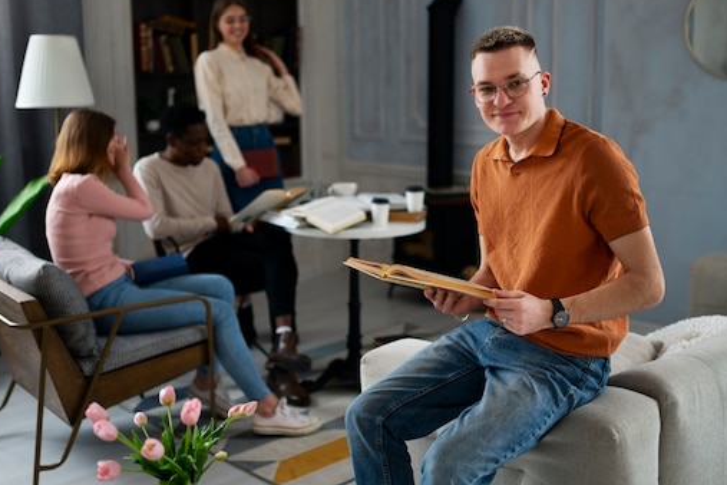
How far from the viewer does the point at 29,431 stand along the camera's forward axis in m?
3.42

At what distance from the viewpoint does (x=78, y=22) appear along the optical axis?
4479 millimetres

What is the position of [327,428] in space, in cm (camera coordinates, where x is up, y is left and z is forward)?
(-71, 14, 343)

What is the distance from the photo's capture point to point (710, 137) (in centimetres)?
438

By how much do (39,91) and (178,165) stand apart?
2.29ft

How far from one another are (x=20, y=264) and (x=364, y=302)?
2.65 meters

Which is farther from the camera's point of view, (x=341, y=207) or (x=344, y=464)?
(x=341, y=207)

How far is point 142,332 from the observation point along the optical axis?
10.4 feet

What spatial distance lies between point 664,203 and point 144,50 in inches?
114

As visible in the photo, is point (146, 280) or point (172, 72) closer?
point (146, 280)

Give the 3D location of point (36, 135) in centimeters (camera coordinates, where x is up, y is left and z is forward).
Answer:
(53, 162, 440)

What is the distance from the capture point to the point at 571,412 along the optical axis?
1906mm

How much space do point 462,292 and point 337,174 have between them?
4357 millimetres

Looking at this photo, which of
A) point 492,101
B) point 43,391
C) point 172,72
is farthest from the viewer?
point 172,72

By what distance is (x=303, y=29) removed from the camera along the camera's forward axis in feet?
18.8

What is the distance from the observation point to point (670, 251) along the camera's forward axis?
4622 mm

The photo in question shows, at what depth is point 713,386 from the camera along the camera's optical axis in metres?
2.05

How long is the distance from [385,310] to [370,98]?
5.21ft

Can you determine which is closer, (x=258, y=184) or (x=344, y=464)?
(x=344, y=464)

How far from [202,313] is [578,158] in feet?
5.65

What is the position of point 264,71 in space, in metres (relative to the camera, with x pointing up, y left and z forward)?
(0.89, 0.51, 4.63)

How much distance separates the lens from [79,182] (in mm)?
3042

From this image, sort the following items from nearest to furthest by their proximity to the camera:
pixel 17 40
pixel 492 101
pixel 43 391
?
1. pixel 492 101
2. pixel 43 391
3. pixel 17 40
